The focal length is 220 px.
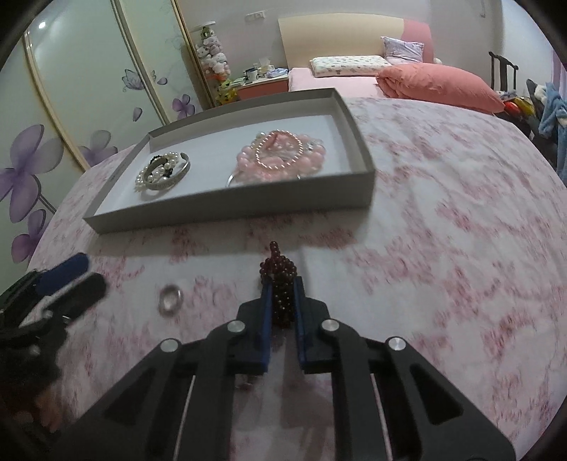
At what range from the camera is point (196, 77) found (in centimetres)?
164.3

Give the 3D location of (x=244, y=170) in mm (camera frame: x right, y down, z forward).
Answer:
(-37, -59, 203)

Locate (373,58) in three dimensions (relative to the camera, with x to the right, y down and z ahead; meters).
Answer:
(0.784, -1.487, 1.306)

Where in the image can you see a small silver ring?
(171, 298)

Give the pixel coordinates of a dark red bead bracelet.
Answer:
(279,280)

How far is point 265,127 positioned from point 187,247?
0.632 ft

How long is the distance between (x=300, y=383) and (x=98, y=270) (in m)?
0.235

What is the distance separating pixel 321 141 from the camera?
223mm

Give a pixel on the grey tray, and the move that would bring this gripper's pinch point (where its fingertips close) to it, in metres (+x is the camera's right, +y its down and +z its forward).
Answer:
[227, 209], offset (-0.044, -0.053, 0.036)

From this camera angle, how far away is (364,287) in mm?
122

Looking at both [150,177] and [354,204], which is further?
[150,177]

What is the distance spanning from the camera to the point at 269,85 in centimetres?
156.5

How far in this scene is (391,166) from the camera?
0.595 feet

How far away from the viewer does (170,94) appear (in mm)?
1322

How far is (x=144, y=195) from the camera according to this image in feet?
0.781

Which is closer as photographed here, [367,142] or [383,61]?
[367,142]

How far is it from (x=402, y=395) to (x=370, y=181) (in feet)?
0.412

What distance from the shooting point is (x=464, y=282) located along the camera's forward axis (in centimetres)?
10.4

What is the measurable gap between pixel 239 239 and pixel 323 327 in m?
0.105

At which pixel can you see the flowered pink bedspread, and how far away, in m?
(443, 220), 0.135 m

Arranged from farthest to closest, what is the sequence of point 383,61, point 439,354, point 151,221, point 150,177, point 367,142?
point 383,61 → point 150,177 → point 367,142 → point 151,221 → point 439,354
